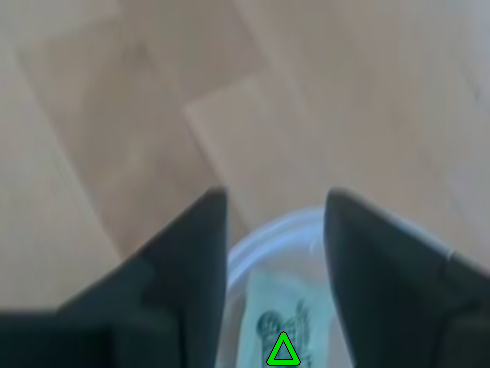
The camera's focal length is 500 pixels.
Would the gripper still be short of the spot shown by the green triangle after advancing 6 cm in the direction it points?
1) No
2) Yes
1
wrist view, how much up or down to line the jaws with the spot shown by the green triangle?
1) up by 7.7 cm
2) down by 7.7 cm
2
